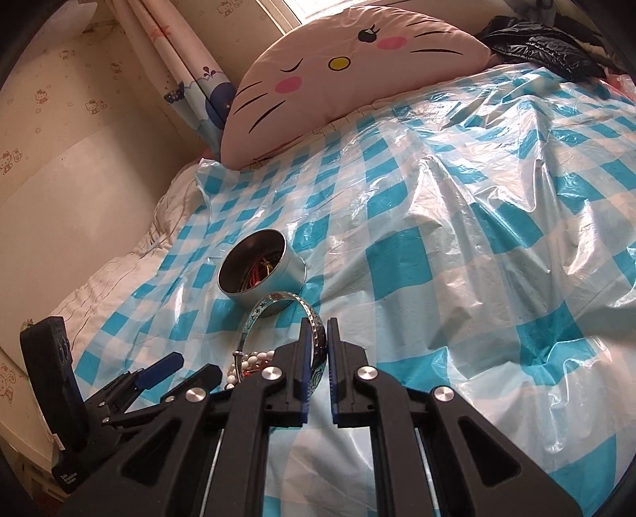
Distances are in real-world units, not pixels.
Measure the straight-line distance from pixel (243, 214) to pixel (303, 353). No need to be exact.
55 cm
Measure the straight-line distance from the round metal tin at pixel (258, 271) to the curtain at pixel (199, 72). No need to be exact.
100 cm
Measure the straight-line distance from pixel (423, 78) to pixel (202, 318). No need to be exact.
86 cm
